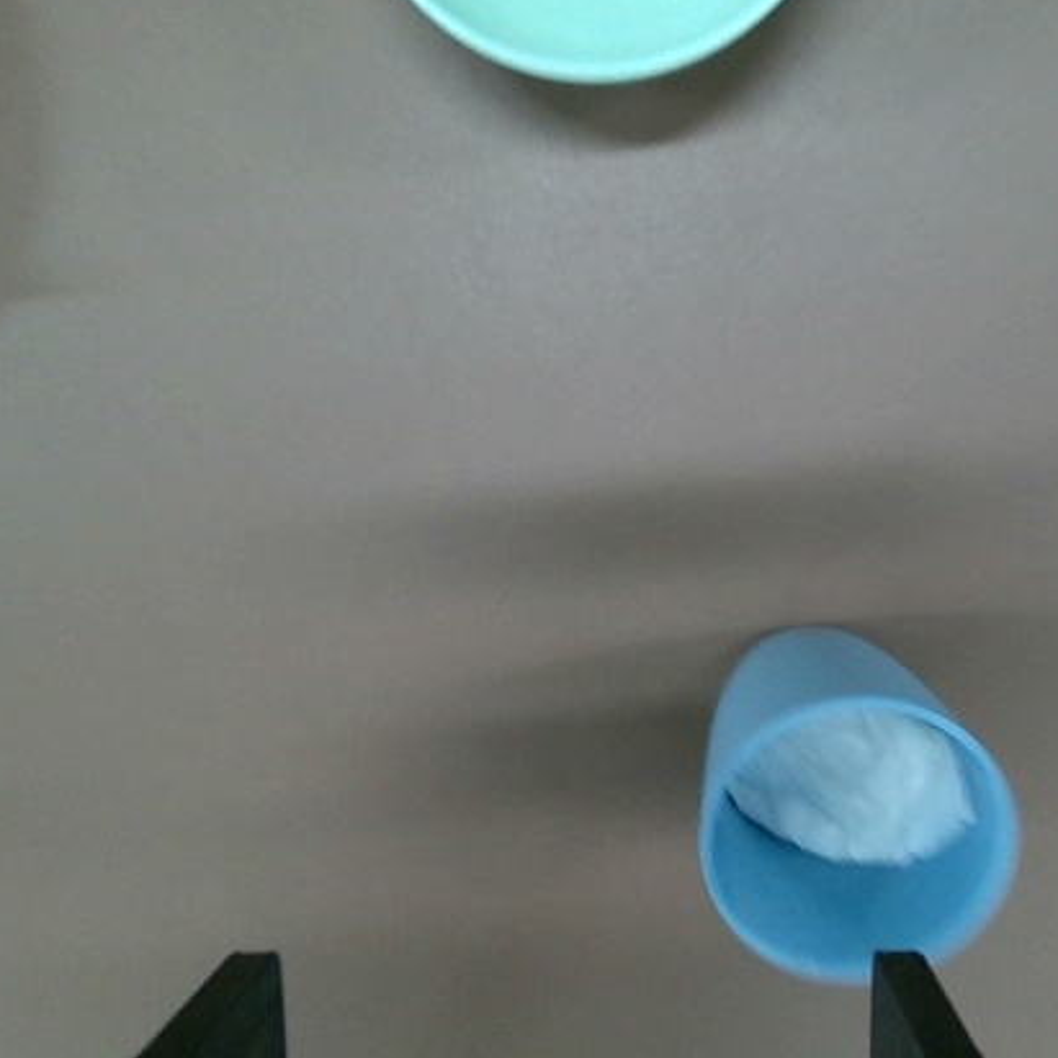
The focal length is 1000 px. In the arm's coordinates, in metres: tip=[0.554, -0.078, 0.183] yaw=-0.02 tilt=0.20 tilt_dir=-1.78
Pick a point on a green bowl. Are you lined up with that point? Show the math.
Green bowl: at (570, 24)
Spot straight below the gripper: (634, 622)
Gap right in the picture ≈ -0.015 m
Gap up in the picture ≈ 0.182 m
Picture right, in the arm's axes = (cos(yaw), sin(yaw)) = (cos(-0.02), sin(-0.02)) = (1.000, -0.020)
Picture up, in the arm's axes = (-sin(yaw), cos(yaw)) = (0.020, 1.000)
Move = gap right × picture right + gap up × picture up = -0.015 × (1.000, -0.020) + 0.182 × (0.020, 1.000) = (-0.011, 0.182) m
New position = tip + move = (0.554, -0.078) + (-0.011, 0.182) = (0.543, 0.104) m
Distance to move = √((-0.011)² + 0.182²) = 0.182 m
Lined up (within 0.02 m)? 0.182 ≥ 0.02, so no
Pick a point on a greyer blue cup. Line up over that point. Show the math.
Greyer blue cup: at (817, 917)
Spot straight below the gripper: (634, 622)
Gap right in the picture ≈ 0.054 m
Gap up in the picture ≈ -0.065 m
Picture right, in the arm's axes = (cos(yaw), sin(yaw)) = (cos(-0.02), sin(-0.02)) = (1.000, -0.020)
Picture up, in the arm's axes = (-sin(yaw), cos(yaw)) = (0.020, 1.000)
Move = gap right × picture right + gap up × picture up = 0.054 × (1.000, -0.020) + (-0.065) × (0.020, 1.000) = (0.053, -0.066) m
New position = tip + move = (0.554, -0.078) + (0.053, -0.066) = (0.607, -0.144) m
Distance to move = √(0.053² + (-0.066)²) = 0.085 m
Lined up before moving (within 0.02 m)? 0.085 ≥ 0.02, so no
